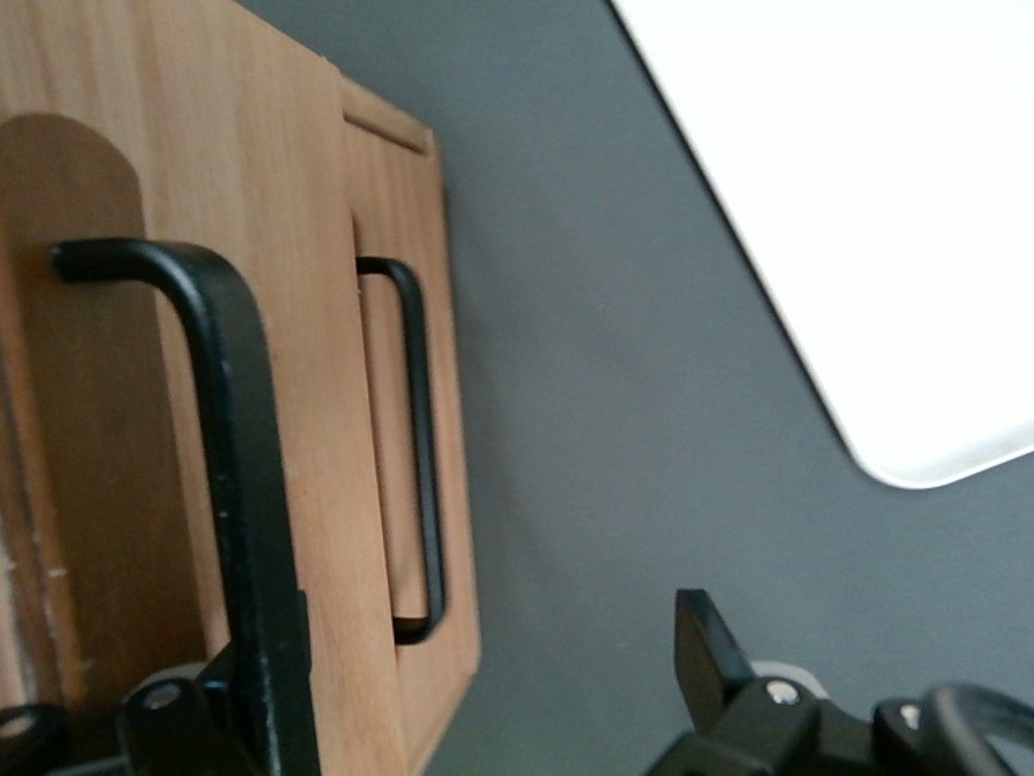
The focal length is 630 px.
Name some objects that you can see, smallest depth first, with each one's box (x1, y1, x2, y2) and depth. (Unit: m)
- wooden cabinet: [0, 0, 478, 774]; 0.154 m
- white board: [614, 0, 1034, 488]; 0.319 m

